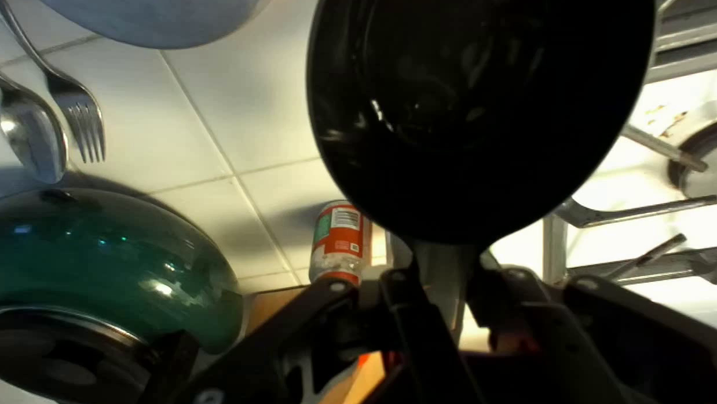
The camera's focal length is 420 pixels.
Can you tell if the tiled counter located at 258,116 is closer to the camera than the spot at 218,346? yes
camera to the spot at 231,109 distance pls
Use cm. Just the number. 27.8
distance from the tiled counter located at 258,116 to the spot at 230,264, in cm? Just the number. 16.1
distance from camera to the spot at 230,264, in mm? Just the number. 385
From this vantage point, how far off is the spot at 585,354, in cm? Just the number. 8.6
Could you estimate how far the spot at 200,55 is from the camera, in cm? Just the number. 25.4
